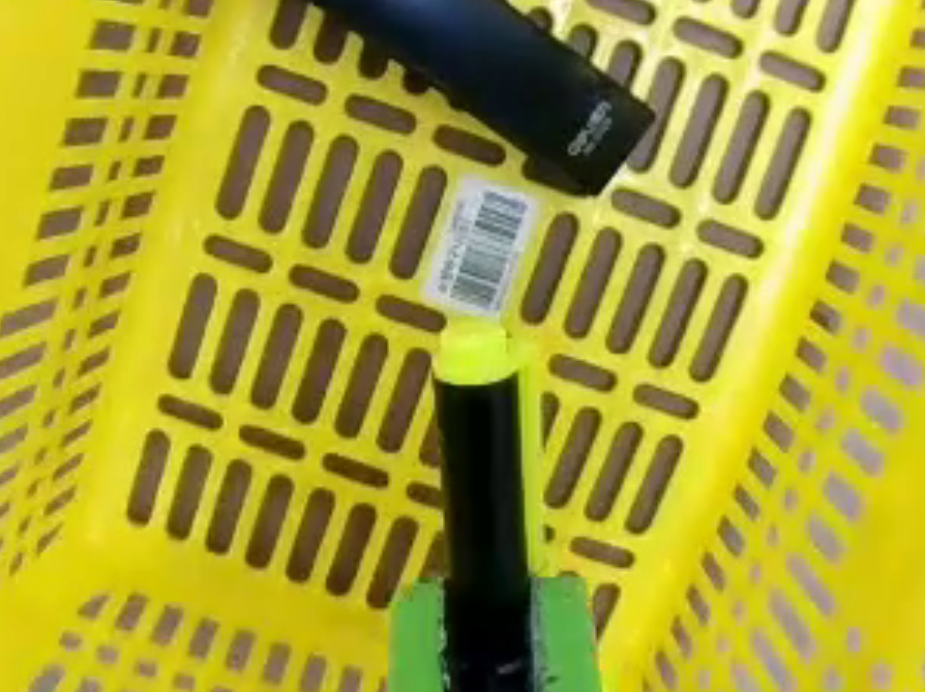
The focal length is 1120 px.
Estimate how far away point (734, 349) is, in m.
0.334
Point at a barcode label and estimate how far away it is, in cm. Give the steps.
Position in the image: (491, 218)
Edge pixels: (444, 236), (521, 262)
Size in pixels = sqrt((521 - 444)^2 + (262 - 236)^2) = 81 px
Physical size: about 2.4 cm
Depth = focal length * physical size / size in pixels = 1120 * 2.4 / 81 = 33.2 cm
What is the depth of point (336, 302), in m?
0.338
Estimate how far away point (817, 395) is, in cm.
29.6
